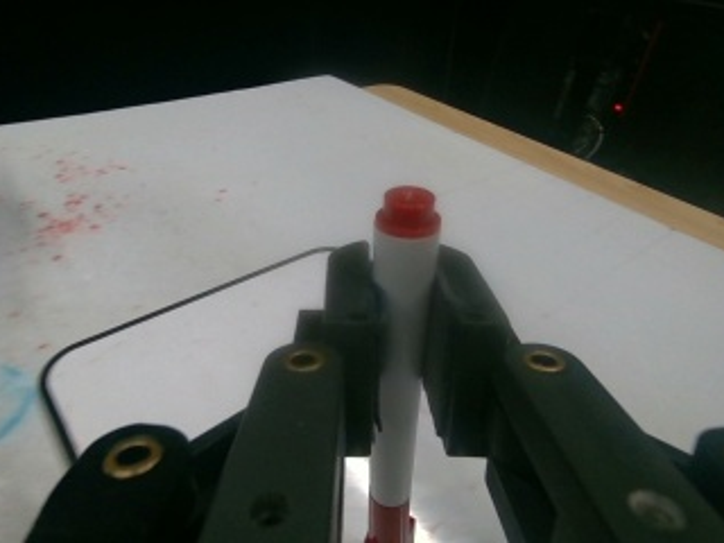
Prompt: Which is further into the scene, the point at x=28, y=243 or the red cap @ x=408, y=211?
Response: The point at x=28, y=243

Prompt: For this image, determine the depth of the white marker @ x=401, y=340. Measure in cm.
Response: 9.2 centimetres

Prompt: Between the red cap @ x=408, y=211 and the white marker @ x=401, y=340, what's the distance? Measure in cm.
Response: 2.5 centimetres

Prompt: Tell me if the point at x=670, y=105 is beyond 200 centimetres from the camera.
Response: No

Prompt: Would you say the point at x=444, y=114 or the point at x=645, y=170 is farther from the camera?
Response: The point at x=645, y=170

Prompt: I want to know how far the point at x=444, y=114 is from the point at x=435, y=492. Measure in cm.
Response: 45.7 centimetres

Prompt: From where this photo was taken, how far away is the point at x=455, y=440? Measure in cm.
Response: 8.0 centimetres

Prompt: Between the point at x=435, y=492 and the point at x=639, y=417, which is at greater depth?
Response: The point at x=639, y=417

